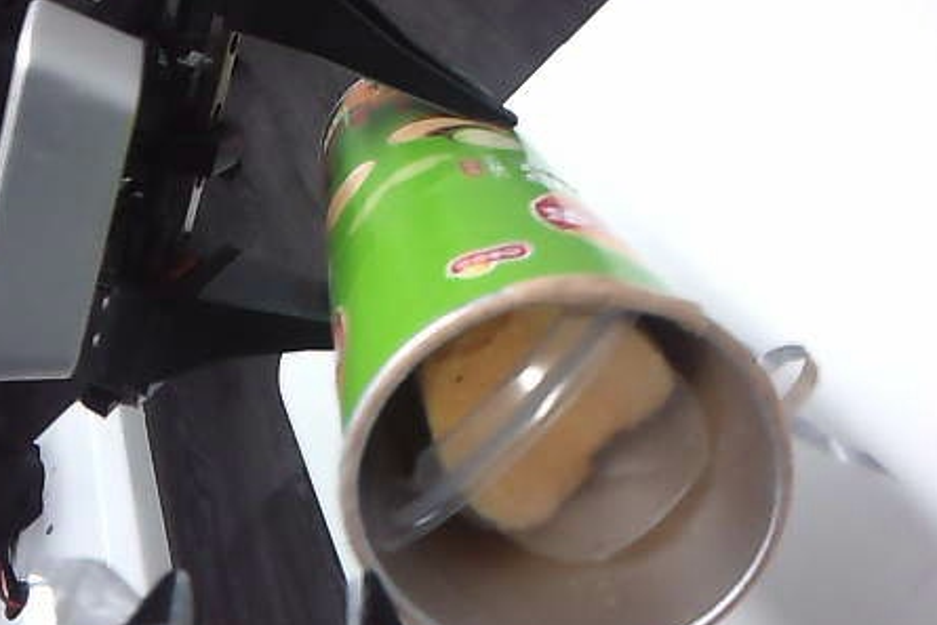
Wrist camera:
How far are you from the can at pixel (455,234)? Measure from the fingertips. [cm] About 8.6 cm from the can at pixel (455,234).
